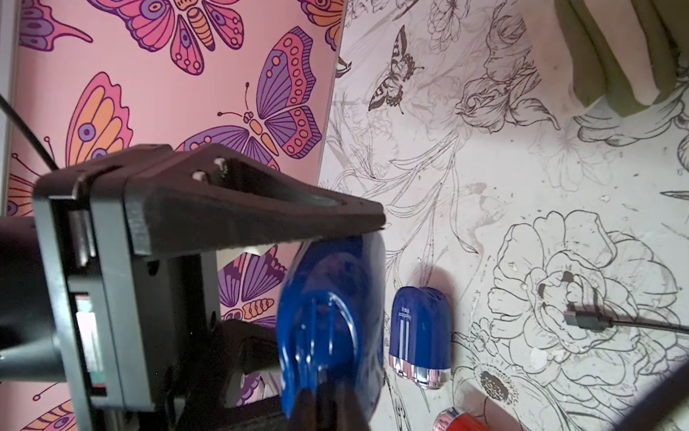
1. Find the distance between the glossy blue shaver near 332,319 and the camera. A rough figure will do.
10 cm
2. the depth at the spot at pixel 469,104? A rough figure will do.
32 cm
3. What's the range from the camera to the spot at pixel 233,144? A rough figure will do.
57 cm
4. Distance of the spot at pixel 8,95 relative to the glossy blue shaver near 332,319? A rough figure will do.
51 cm
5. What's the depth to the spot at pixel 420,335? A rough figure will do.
31 cm
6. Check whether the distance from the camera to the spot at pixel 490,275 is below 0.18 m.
no
